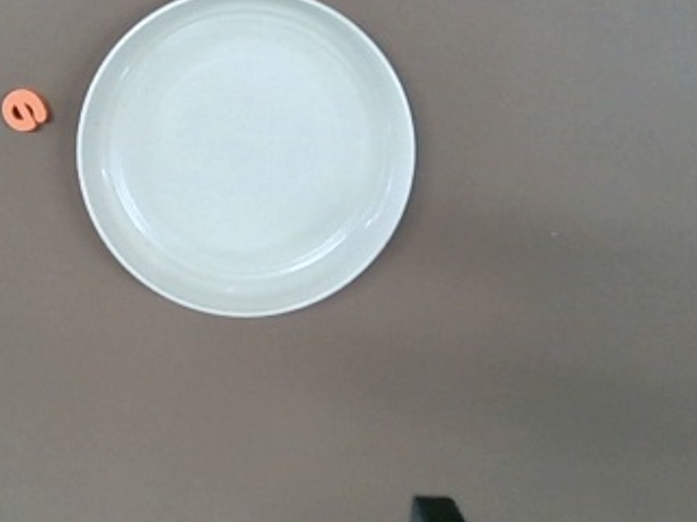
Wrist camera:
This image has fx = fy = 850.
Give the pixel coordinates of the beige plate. <245, 148>
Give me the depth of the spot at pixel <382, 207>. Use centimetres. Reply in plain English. Close to 51.8 cm.
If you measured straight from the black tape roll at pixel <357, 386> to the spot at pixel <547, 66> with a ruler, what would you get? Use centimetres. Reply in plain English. I can't find the black tape roll in this picture.
